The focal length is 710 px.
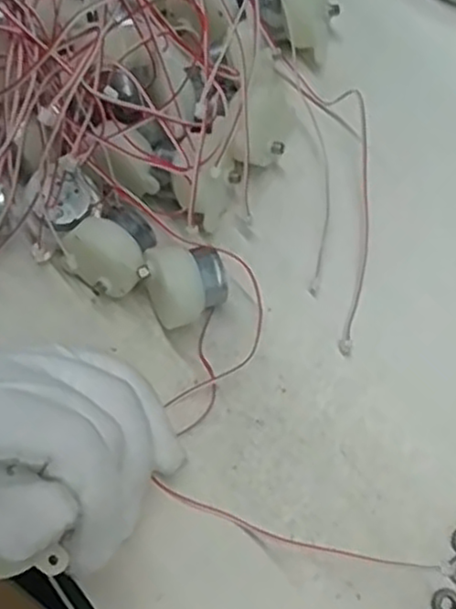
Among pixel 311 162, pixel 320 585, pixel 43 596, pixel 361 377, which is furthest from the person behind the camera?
pixel 43 596

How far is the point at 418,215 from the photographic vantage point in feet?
0.981

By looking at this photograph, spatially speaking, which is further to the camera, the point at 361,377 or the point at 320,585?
the point at 361,377

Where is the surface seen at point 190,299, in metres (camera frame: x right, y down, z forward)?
(-0.014, -0.002, 0.274)

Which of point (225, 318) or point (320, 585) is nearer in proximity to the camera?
point (320, 585)

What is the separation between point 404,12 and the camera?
1.108 ft

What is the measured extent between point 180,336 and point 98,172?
0.072m

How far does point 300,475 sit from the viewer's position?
26.7 centimetres

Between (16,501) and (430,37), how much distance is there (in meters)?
0.271

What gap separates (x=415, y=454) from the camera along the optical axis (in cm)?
26.8

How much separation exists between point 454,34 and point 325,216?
11.2 centimetres

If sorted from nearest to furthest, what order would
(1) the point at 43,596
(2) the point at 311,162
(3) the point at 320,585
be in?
(3) the point at 320,585
(2) the point at 311,162
(1) the point at 43,596

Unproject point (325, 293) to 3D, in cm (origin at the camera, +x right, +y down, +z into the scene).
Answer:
(4.1, -0.5, 29.2)

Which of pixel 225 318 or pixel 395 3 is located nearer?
pixel 225 318

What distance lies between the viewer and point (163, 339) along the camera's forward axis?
290 mm

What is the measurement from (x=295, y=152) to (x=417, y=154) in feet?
0.174

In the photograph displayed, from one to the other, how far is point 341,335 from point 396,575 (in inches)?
3.71

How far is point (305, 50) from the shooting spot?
32.5 cm

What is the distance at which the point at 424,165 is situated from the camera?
1.009ft

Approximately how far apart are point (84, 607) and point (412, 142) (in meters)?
0.230

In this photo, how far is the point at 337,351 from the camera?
28.3 cm

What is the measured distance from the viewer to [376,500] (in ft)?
0.861

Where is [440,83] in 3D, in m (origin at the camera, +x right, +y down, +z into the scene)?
(0.096, -0.100, 0.321)
